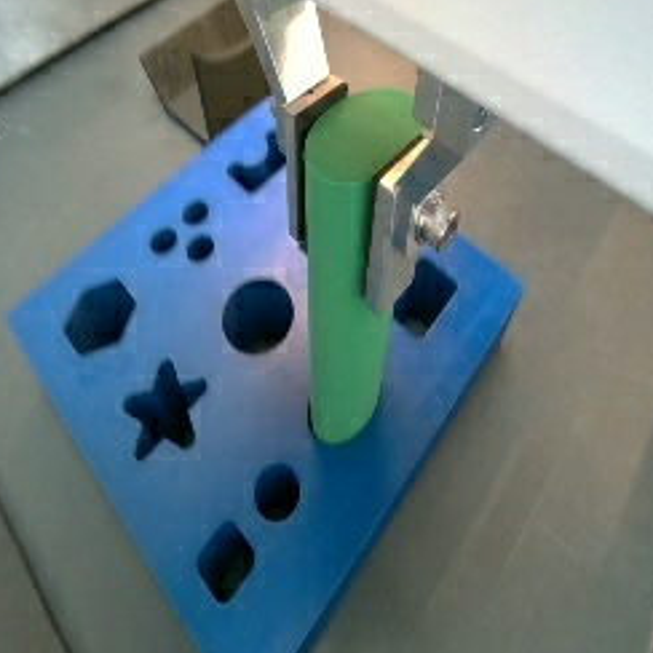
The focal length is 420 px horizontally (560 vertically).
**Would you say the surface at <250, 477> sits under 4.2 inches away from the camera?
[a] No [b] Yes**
a

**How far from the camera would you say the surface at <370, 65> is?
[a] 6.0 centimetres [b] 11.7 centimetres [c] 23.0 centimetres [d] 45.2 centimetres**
d

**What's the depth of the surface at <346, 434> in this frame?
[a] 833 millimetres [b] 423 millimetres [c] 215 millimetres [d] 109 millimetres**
c

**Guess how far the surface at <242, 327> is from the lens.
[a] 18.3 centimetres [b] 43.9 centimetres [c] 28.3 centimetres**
c

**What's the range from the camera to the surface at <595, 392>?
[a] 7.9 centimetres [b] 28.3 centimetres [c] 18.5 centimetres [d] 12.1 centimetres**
b

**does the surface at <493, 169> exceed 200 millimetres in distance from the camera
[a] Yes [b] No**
a

